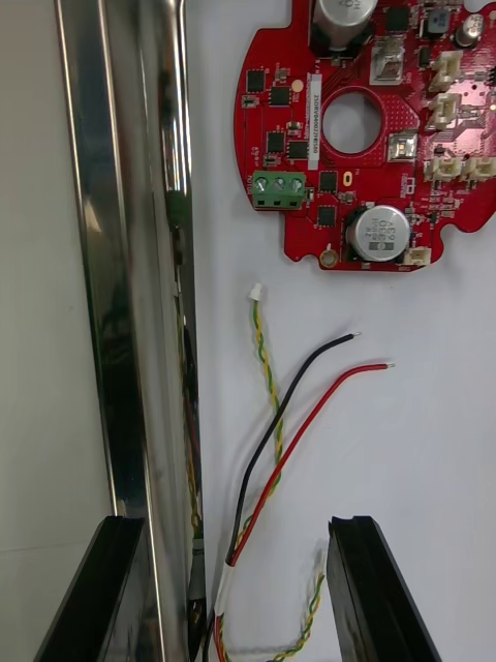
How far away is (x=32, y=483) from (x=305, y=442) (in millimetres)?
100

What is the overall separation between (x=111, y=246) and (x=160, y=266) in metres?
0.022

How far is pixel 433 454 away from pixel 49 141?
0.574ft

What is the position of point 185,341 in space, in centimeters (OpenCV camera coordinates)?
(-1.8, 0.4, 13.5)

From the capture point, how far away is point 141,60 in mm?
113

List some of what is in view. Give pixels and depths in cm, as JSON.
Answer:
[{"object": "board", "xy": [350, 133], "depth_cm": 13.1}]

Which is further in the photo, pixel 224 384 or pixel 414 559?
pixel 414 559

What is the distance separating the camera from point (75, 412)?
0.142 meters

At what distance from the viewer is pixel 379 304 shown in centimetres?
14.4

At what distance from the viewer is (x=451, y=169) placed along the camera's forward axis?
122 mm

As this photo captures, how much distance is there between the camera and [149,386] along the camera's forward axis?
115mm

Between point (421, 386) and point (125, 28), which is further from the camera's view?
point (421, 386)

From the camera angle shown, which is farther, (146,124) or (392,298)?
(392,298)

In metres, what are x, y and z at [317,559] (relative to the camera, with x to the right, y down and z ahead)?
(0.031, 0.091, 0.162)

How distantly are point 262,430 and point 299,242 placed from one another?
6.8 cm

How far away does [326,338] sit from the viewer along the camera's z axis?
144 millimetres

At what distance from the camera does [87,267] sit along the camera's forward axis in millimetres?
103

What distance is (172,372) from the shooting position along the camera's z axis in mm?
129
